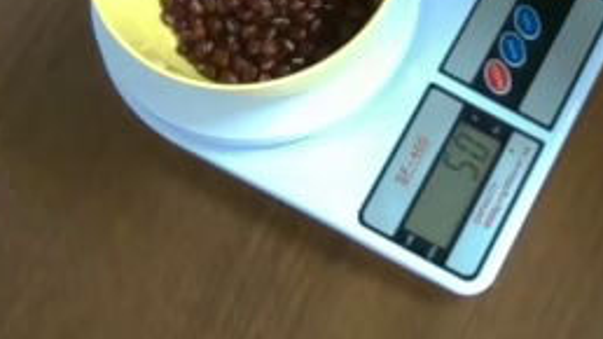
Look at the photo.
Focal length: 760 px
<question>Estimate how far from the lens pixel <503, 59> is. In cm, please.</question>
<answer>32.2 cm.</answer>
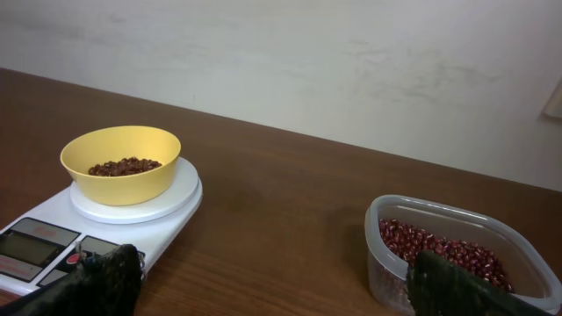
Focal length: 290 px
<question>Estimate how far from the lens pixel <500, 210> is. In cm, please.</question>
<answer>47.0 cm.</answer>
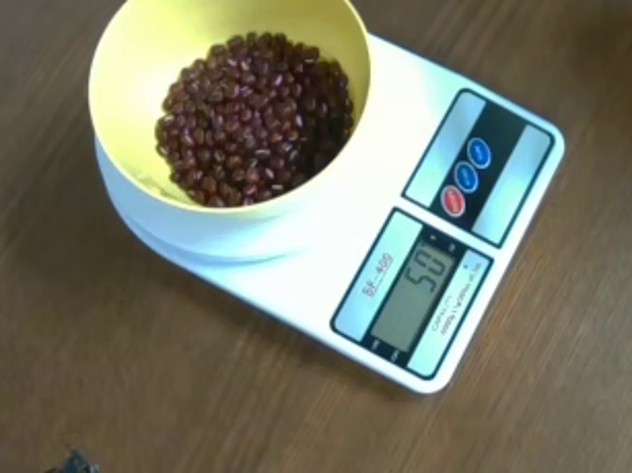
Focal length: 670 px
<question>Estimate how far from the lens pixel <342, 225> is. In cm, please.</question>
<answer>32.7 cm.</answer>
